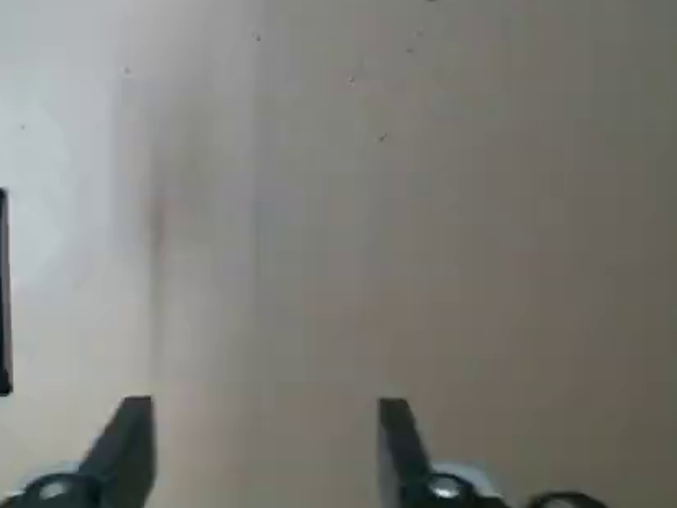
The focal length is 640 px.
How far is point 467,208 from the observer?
55.0 centimetres

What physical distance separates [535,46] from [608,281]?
0.214 meters

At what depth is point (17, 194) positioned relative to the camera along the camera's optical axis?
557 millimetres

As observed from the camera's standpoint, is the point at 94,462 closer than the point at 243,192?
Yes

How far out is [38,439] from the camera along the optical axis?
2.091 ft

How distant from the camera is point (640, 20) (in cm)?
49.8

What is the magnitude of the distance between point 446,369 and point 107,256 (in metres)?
0.328

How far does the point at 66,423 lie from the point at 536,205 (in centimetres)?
49.4

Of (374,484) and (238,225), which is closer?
(238,225)

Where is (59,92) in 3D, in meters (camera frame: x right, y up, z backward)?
(-0.242, 0.140, -0.528)

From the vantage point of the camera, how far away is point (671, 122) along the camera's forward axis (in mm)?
523

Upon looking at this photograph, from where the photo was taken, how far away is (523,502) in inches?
25.20

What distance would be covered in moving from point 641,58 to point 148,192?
1.400 feet

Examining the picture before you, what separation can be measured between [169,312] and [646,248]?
42.6cm

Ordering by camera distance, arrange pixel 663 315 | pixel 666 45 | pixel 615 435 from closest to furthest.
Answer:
pixel 666 45, pixel 663 315, pixel 615 435

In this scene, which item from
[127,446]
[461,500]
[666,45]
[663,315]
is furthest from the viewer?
[663,315]

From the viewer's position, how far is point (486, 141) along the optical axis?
1.745ft

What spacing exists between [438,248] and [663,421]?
26.7 cm

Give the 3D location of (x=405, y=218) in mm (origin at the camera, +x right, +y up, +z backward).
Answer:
(57, 31, -554)

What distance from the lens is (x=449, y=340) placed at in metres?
0.589

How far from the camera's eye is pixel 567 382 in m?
0.599

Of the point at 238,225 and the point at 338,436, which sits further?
the point at 338,436

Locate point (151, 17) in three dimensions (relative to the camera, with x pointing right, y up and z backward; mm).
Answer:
(-156, 197, -506)
